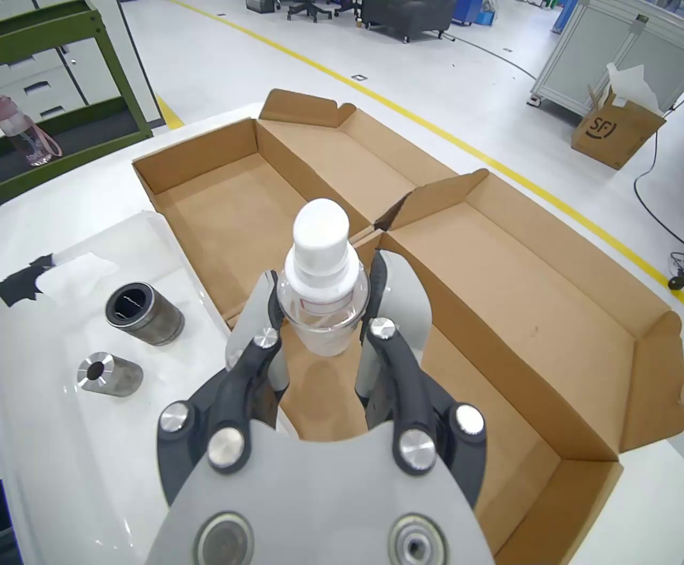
distance from the smaller silver cylinder at (109,374) to the green shelf at (113,70) - 825 millimetres
the dark metal sleeve at (145,315) longest visible dimension - 82 millimetres
the smaller silver cylinder at (109,374) longest dimension - 60 millimetres
deeper of the dark metal sleeve at (145,315) and the green shelf at (113,70) - The green shelf
the dark metal sleeve at (145,315) grip opening - 54 millimetres
the white cap at (320,251) camera range - 78 millimetres
